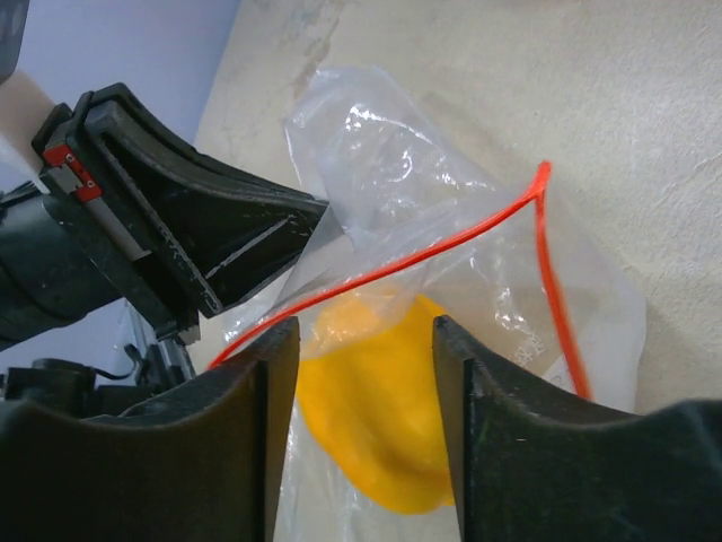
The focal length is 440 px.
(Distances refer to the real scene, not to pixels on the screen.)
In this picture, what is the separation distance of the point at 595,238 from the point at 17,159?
0.657 ft

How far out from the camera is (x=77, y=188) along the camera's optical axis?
150 millimetres

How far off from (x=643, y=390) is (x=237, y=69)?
54.3 centimetres

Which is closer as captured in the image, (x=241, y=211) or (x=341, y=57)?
(x=241, y=211)

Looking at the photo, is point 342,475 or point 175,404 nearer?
point 175,404

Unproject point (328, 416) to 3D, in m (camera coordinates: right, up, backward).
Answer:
(-0.016, -0.056, -0.179)

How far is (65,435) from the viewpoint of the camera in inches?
1.56

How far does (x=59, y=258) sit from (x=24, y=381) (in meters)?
0.305

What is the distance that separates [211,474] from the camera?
6.6cm

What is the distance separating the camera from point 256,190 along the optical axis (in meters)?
0.203

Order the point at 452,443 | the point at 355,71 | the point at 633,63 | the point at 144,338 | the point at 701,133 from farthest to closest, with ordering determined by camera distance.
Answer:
the point at 144,338 → the point at 355,71 → the point at 633,63 → the point at 701,133 → the point at 452,443

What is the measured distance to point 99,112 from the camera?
15.6 cm

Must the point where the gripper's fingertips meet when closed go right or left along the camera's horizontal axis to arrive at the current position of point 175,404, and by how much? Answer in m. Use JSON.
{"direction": "left", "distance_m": 0.032}

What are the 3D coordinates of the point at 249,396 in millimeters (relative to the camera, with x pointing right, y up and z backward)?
(-23, -23, -87)

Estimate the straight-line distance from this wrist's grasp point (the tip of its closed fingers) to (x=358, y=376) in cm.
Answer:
3.3

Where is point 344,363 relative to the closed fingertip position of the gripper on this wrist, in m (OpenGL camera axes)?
(-0.008, -0.018, -0.027)

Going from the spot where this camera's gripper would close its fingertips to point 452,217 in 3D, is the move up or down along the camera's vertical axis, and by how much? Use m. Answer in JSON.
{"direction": "up", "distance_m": 0.044}

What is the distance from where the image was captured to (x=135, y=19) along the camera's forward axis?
555 millimetres

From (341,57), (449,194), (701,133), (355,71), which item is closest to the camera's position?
(701,133)

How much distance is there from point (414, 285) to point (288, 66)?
310 millimetres

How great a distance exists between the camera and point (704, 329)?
13.4 centimetres

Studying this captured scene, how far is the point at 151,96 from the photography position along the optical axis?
596 millimetres

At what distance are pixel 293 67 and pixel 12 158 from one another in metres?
0.309

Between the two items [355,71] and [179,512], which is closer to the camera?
[179,512]

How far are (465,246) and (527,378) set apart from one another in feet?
0.374

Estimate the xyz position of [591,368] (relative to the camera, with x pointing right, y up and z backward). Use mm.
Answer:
(79, -33, -157)

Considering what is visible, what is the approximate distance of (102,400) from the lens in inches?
17.39
